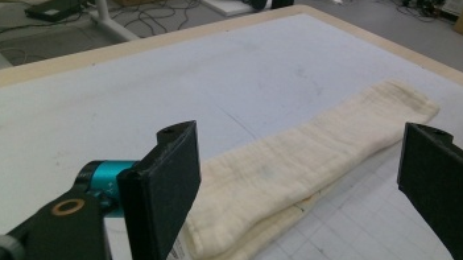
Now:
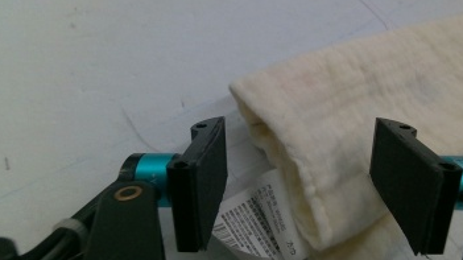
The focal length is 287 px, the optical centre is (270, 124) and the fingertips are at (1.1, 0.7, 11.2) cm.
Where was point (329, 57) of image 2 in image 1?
[210, 163]
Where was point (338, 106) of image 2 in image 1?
[216, 188]
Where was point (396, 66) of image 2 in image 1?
[250, 162]
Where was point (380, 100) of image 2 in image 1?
[241, 182]
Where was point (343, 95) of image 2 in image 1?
[219, 182]
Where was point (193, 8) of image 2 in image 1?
[135, 143]
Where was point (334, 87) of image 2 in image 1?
[213, 178]
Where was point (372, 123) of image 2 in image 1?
[236, 194]
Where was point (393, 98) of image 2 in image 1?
[249, 179]
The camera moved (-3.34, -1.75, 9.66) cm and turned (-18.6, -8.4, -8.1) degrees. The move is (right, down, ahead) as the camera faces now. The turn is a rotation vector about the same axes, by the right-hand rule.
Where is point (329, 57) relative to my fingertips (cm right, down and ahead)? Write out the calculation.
Same point in image 1: (210, 163)
Lens distortion: small
Corrected for the turn = (210, 163) rotated by (18.6, 8.4, 8.1) degrees = (254, 63)
Shift in x = 254 − 329 = -75 px
Pixels from centre = 254 − 270 = -16 px
Depth = (focal length × move right − pixels from centre × move ahead) ÷ shift = (287 × (-3.34) − (-16) × 9.66) ÷ (-75) = (-958.58 − (-154.56)) ÷ (-75) = -804.02 ÷ (-75) = 10.7 cm
Right of the camera = (x − centre x) × depth ÷ focal length = (329 − 270) × 10.7 ÷ 287 = 2.2 cm
Down from the camera = (y − centre y) × depth ÷ focal length = (57 − 124) × 10.7 ÷ 287 = -2.5 cm
Offset = (right, down, depth) − fingertips = (2.2, -2.5, 10.7) − (1.1, 0.7, 11.2) = (1.1, -3.2, -0.5) cm
Is that point where the fingertips would close? no
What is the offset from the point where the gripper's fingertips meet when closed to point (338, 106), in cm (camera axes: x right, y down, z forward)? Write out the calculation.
Same point in image 1: (216, 188)
Lens distortion: small
Corrected for the turn = (216, 188) rotated by (18.6, 8.4, 8.1) degrees = (258, 89)
Shift in x = 258 − 338 = -80 px
Pixels from centre = 258 − 270 = -12 px
Depth = (focal length × move right − pixels from centre × move ahead) ÷ shift = (287 × (-3.34) − (-12) × 9.66) ÷ (-80) = (-958.58 − (-115.92)) ÷ (-80) = -842.66 ÷ (-80) = 10.5 cm
Right of the camera = (x − centre x) × depth ÷ focal length = (338 − 270) × 10.5 ÷ 287 = 2.5 cm
Down from the camera = (y − centre y) × depth ÷ focal length = (106 − 124) × 10.5 ÷ 287 = -0.7 cm
Offset = (right, down, depth) − fingertips = (2.5, -0.7, 10.5) − (1.1, 0.7, 11.2) = (1.4, -1.4, -0.7) cm
Is that point where the fingertips would close? maybe
